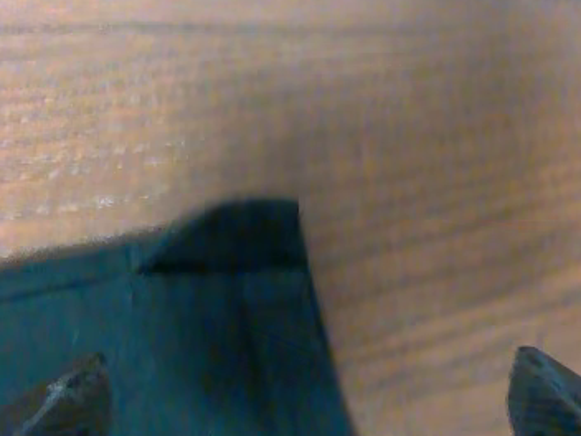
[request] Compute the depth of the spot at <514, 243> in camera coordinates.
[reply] 0.151 m
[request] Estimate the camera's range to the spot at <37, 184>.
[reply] 0.155 m
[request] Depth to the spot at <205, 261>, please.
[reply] 0.151 m
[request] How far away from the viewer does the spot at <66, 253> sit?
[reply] 0.152 m
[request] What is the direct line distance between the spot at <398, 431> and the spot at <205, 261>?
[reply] 0.069 m
